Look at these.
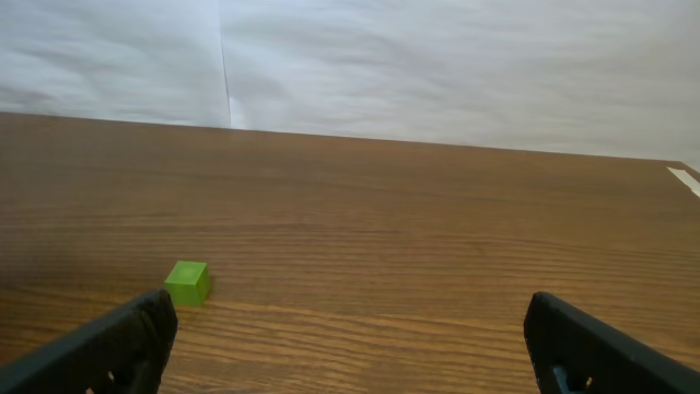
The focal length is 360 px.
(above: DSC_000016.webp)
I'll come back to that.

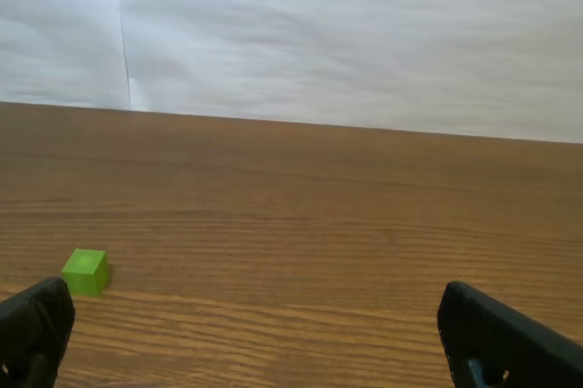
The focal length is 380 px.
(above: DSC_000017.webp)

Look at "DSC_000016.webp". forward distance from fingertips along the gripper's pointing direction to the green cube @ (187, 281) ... 0.157 m
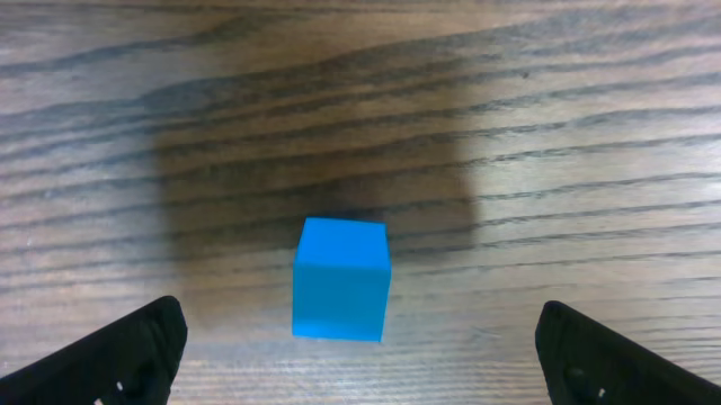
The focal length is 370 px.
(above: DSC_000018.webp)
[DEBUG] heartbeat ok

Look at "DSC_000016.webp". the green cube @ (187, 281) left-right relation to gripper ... left
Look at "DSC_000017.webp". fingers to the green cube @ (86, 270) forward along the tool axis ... 0.157 m
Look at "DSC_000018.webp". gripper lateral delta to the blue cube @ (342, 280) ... left by 0.005 m
